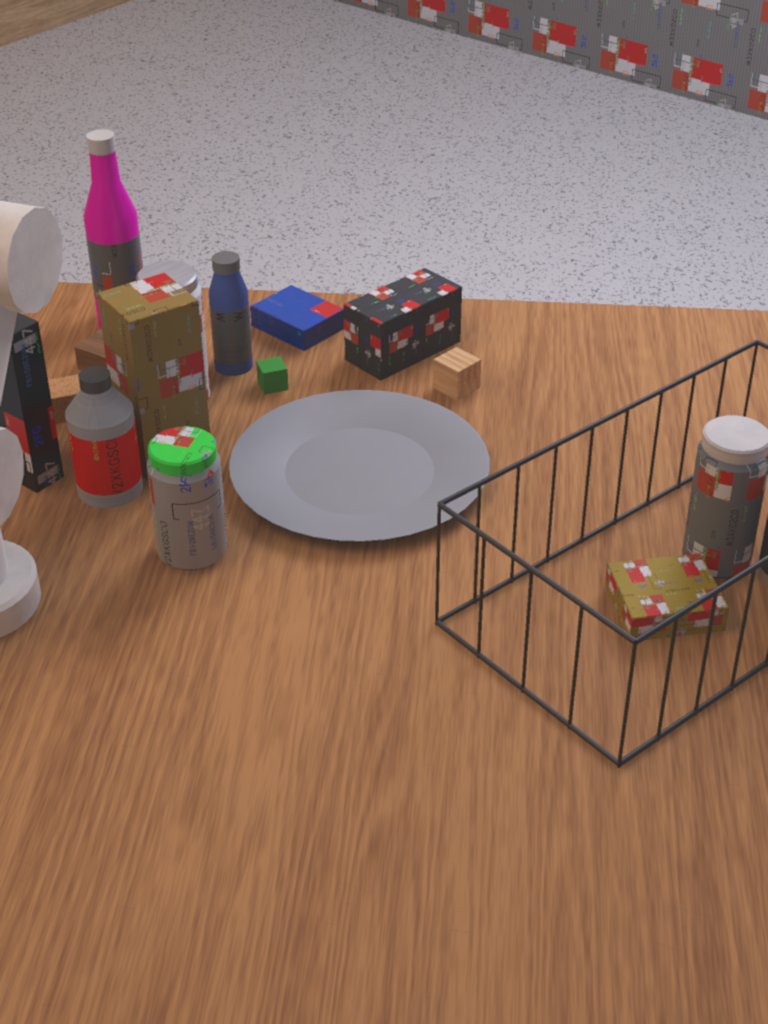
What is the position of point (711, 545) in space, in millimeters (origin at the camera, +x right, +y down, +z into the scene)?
(296, 30, 1342)

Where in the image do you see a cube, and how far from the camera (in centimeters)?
(272, 375), 160.8 centimeters

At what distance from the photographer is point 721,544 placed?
4.390 ft

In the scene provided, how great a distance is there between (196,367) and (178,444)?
14.8cm

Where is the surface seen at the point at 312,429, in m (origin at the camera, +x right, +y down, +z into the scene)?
(-0.075, -0.086, 1.553)

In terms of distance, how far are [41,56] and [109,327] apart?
125.41 inches

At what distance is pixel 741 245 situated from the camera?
3.355m

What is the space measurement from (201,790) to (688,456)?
642 millimetres

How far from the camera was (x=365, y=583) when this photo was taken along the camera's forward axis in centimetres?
136.5

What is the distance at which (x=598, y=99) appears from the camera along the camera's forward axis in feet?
13.246

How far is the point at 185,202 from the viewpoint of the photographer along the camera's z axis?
3540 millimetres

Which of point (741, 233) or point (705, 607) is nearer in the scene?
point (705, 607)

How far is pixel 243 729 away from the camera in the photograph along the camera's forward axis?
121.7 centimetres

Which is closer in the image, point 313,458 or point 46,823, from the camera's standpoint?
point 46,823

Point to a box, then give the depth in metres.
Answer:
[297, 317], 1.697 metres

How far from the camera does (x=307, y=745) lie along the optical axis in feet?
3.946

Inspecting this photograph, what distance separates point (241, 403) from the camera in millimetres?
1605

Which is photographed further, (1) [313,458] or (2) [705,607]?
(1) [313,458]

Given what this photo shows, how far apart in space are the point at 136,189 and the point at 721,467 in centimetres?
258.2
